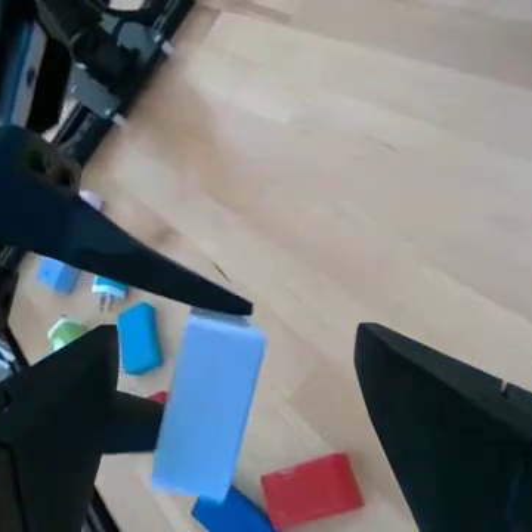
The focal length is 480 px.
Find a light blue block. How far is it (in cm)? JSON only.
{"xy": [220, 355], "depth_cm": 9.8}
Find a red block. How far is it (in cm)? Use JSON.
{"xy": [312, 492], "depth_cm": 31.7}
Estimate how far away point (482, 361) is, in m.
0.30
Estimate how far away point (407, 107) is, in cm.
38.4
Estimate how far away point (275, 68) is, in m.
0.48
